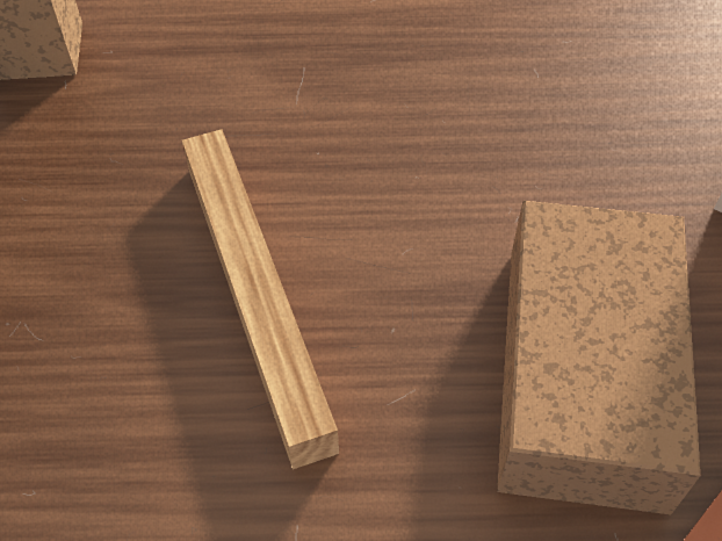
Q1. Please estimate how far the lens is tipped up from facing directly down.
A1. 34°

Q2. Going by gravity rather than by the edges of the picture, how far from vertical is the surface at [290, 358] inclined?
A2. 90°

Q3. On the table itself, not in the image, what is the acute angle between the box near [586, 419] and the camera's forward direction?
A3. 8°

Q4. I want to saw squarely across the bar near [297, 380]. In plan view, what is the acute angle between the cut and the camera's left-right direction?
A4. 20°

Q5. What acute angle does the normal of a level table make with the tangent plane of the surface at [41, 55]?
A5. 0°

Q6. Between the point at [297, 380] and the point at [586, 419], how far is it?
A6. 83 mm

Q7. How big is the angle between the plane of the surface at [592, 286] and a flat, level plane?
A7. 0°

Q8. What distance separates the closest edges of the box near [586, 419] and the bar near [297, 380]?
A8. 47 mm

